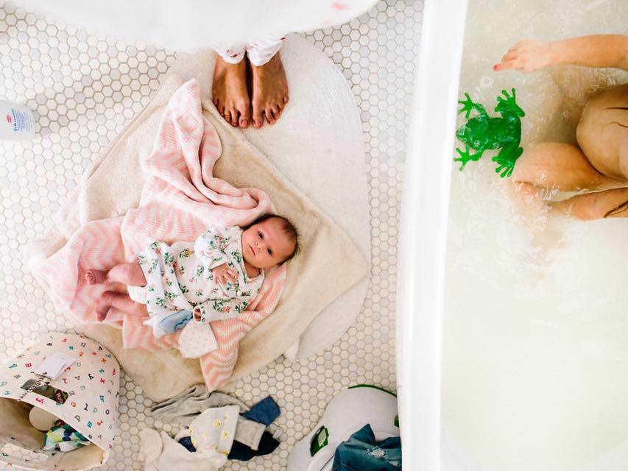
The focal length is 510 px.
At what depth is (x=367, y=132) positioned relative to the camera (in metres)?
1.44

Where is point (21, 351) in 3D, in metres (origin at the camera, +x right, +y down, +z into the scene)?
(-0.76, 0.30, 1.32)

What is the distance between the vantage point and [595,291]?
1331 millimetres

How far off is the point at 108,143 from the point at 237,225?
1.41 ft

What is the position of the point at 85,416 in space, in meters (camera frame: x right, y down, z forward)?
(-0.54, 0.43, 1.20)

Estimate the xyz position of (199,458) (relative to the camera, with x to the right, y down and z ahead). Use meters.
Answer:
(-0.31, 0.61, 1.40)

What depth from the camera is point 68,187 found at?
1415 millimetres

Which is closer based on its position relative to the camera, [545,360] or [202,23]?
[202,23]

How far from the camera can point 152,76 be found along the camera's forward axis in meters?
1.40

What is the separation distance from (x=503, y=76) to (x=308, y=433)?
1.09 m

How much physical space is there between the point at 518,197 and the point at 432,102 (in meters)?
0.54

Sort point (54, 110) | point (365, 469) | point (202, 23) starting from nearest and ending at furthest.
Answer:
point (202, 23), point (365, 469), point (54, 110)

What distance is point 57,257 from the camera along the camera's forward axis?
131 centimetres

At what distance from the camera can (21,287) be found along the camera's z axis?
1436 mm

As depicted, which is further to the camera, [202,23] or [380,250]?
[380,250]

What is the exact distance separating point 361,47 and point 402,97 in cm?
18

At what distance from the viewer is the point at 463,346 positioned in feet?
4.03

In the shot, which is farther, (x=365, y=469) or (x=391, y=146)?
(x=391, y=146)

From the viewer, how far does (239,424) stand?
1.44 metres

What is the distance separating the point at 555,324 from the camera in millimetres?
1332

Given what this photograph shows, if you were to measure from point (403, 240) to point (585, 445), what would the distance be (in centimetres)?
78

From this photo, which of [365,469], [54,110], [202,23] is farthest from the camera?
[54,110]

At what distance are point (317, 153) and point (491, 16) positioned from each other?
0.54 meters
